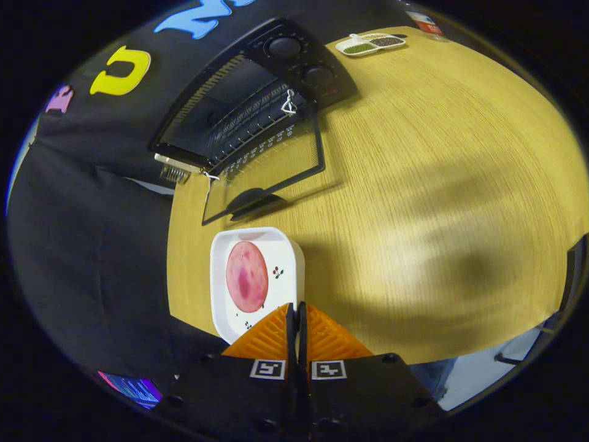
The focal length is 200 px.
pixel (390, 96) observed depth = 19cm
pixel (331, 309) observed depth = 19cm
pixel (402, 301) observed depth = 15cm
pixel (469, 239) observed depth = 12cm
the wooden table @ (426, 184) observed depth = 15cm
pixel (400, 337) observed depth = 13cm
